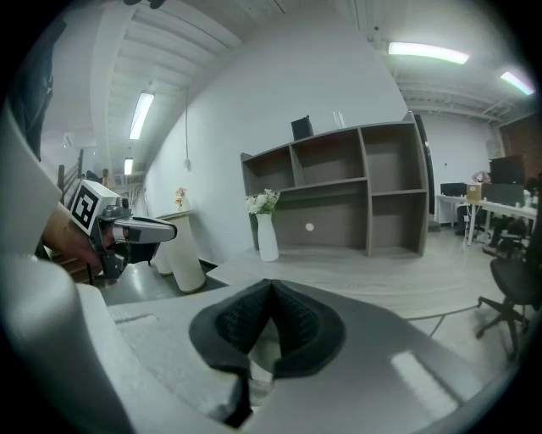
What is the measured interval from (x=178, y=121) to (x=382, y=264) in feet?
8.582

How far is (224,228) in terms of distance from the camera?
1.153 metres

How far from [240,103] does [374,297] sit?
4.535 ft

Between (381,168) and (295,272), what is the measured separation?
620 mm

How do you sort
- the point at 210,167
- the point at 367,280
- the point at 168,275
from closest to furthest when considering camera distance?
the point at 367,280 → the point at 210,167 → the point at 168,275

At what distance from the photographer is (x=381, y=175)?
18.98 inches

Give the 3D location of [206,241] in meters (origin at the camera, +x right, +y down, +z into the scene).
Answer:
(-0.770, 0.293, 1.378)

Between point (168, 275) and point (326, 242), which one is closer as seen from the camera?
point (326, 242)

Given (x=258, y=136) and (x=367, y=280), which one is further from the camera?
(x=258, y=136)

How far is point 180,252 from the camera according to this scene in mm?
999

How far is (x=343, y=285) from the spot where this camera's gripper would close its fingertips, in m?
0.395

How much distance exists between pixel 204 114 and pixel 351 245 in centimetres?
175.6

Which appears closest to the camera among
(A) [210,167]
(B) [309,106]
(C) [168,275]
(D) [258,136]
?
(B) [309,106]

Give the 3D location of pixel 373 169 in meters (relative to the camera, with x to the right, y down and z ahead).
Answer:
(0.478, -0.219, 0.496)

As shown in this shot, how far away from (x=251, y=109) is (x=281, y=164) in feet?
1.719

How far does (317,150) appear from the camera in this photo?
608mm

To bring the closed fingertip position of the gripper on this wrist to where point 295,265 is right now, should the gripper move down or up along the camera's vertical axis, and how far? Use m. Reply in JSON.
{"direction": "down", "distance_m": 0.172}

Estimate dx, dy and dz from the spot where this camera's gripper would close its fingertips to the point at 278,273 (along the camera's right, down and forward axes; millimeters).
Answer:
(31, 186, 399)

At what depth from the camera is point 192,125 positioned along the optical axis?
3.911ft

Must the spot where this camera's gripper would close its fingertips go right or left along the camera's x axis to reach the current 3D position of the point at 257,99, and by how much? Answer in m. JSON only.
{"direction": "left", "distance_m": 0.098}

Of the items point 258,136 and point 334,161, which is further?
point 258,136

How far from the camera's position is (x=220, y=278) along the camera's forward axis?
50.4 centimetres

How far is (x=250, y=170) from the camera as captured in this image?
0.762m

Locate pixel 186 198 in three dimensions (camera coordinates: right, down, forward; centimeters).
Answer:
(-106.8, -21.6, 141.6)

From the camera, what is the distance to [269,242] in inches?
24.33

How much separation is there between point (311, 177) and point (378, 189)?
0.344 meters

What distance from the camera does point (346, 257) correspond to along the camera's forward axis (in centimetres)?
53.3
